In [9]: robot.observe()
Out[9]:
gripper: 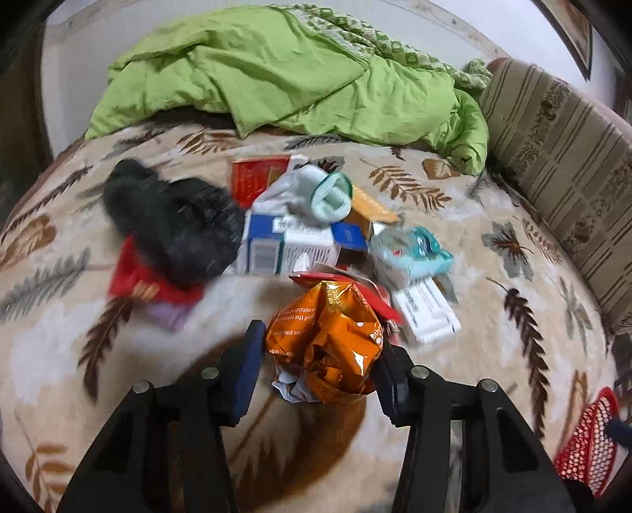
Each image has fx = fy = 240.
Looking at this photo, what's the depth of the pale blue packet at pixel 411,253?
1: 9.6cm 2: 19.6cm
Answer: 2
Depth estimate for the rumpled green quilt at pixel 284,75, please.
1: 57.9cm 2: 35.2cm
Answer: 2
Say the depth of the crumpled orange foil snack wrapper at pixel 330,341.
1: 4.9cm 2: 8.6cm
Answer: 2
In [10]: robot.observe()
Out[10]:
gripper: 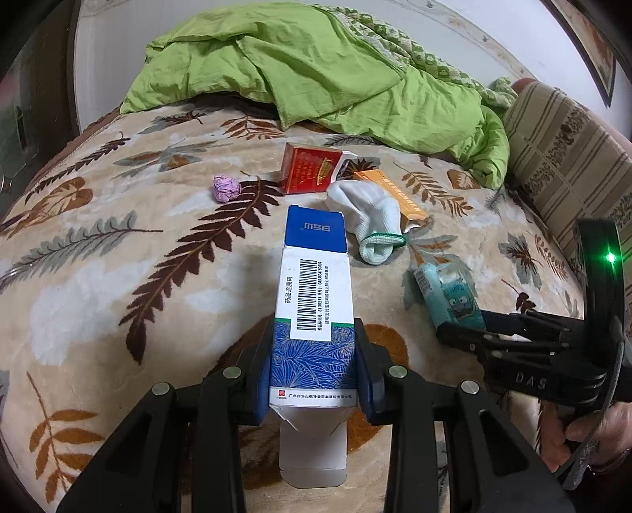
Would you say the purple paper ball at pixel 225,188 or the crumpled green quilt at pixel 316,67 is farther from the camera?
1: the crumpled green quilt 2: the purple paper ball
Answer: 1
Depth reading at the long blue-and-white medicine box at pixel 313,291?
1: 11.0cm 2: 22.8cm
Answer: 1
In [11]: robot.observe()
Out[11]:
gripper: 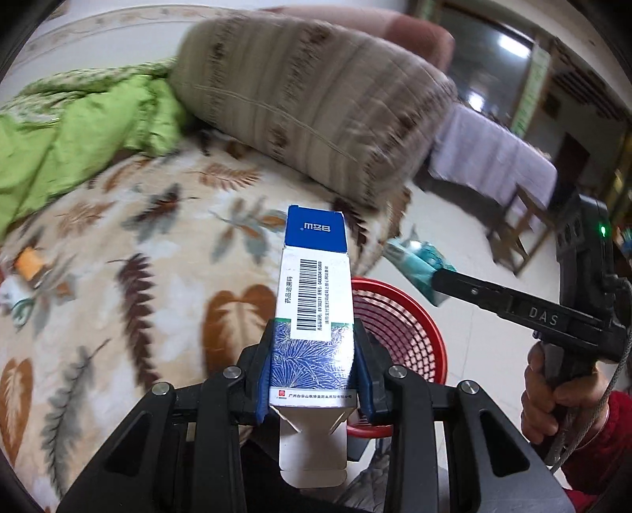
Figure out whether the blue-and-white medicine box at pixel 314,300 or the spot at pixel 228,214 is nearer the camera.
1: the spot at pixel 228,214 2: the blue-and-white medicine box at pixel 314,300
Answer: 2
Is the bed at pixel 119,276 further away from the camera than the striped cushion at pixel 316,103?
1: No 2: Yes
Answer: 1
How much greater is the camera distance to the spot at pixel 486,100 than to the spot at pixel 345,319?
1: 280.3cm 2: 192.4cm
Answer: 2
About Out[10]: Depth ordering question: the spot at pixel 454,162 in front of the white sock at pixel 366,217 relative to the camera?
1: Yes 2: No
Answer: 2
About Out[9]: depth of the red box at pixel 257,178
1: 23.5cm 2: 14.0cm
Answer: 1
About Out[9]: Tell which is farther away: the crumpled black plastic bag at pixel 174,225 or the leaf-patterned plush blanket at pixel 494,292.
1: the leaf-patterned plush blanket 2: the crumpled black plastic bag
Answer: 1
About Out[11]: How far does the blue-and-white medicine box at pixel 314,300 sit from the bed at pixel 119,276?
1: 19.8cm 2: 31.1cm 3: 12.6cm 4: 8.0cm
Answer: 2
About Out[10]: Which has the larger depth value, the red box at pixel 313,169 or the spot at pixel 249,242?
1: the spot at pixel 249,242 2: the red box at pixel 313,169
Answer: 2
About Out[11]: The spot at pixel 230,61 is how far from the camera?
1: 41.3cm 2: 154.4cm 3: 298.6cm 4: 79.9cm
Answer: 1
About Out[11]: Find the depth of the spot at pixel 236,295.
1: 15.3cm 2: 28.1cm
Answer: 2
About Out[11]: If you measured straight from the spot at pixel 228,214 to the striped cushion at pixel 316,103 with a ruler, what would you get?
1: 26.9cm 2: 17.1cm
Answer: 1
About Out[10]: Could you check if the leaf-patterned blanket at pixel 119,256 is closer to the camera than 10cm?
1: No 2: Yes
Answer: 1
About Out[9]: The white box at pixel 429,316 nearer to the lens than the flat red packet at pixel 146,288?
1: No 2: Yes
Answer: 1
